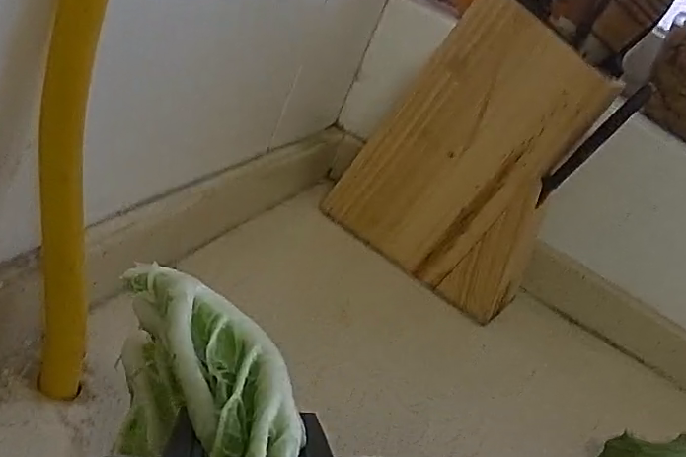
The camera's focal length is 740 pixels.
Which is nearer the right edge of the frame, the pale cabbage leaf or the wooden knife block at 489,144?
the wooden knife block
If a sheet were pulled sideways across the picture so it covered the pale cabbage leaf before the wooden knife block at 489,144, which side would it come from, left or right?
left
Assuming they are the same real size, which would fill less of this camera's frame, the pale cabbage leaf or the wooden knife block at 489,144?
the wooden knife block
Would the wooden knife block at 489,144 lead if the pale cabbage leaf and the wooden knife block at 489,144 got reeled in toward the camera together?
no
Treating the picture as a map oriented with south at the top, which is further south: the wooden knife block at 489,144 or the pale cabbage leaf?
the wooden knife block
In pixel coordinates where y counts downward from the top row, which of the pale cabbage leaf or the wooden knife block at 489,144 has the larger y value?
the pale cabbage leaf
